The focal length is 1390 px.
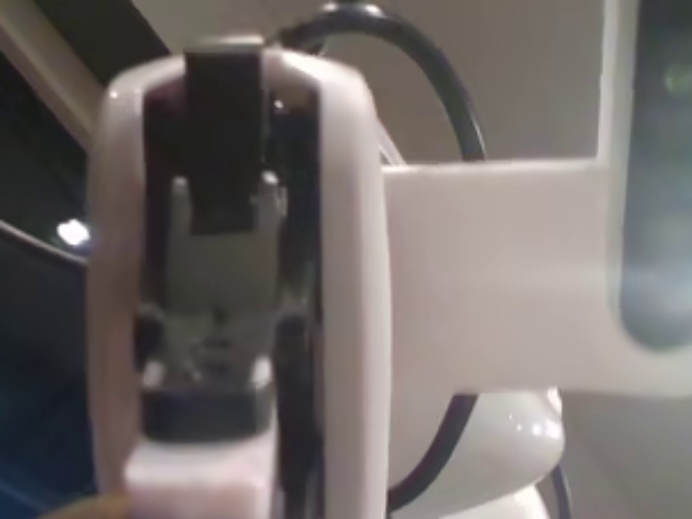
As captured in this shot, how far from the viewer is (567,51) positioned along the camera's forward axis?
2396 millimetres

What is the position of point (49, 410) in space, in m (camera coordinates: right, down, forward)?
(-0.661, 0.334, 3.051)

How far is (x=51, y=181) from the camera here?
300.5 cm

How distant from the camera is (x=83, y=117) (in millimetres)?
2811

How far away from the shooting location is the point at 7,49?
9.120ft

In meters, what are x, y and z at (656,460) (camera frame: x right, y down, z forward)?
(0.720, 0.470, 3.308)

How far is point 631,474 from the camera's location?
343.0 centimetres

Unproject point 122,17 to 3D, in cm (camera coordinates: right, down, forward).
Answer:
(-42.2, -45.5, 263.7)

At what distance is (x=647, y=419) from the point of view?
10.460 feet

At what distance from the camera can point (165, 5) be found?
265.4 centimetres

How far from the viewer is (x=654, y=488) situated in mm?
3412

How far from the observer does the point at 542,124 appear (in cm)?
258.3
